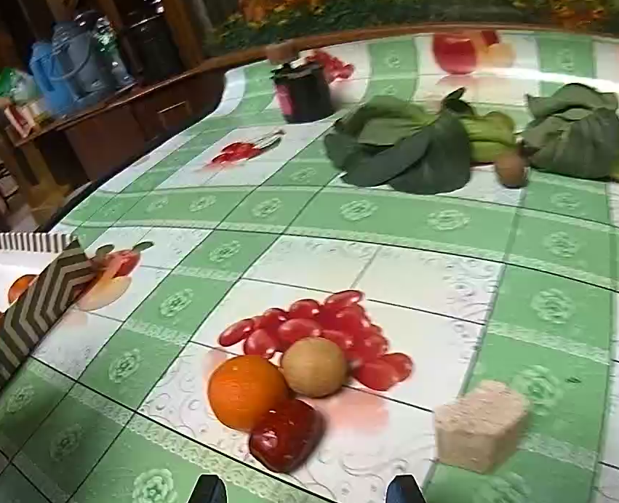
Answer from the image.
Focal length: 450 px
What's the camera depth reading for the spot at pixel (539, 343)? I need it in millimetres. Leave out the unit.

168

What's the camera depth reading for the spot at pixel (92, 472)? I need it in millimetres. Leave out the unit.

166

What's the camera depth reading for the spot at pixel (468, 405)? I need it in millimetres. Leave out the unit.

135

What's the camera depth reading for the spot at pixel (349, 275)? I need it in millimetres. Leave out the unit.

231

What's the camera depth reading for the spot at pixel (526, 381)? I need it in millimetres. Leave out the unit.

154

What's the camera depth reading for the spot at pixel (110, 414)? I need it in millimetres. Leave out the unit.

193

